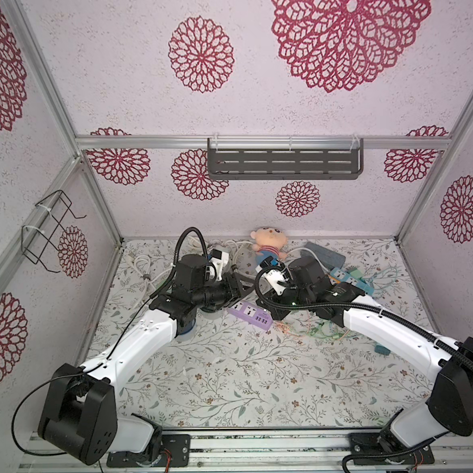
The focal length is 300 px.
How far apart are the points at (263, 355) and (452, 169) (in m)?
0.87
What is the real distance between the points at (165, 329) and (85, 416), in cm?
18.6
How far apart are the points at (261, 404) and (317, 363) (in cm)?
20.7
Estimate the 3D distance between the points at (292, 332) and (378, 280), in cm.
40.0
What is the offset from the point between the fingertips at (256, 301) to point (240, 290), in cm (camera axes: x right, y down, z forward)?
-4.1, -3.7, -9.1
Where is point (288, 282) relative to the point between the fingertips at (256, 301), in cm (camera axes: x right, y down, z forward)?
7.3, -5.6, -9.1
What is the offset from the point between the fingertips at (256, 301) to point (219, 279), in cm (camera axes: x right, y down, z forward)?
-9.1, -6.3, -7.8
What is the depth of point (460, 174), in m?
0.94
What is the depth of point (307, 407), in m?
0.83
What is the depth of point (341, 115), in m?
0.91
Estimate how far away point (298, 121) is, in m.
0.92
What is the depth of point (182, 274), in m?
0.63
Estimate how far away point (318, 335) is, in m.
0.96
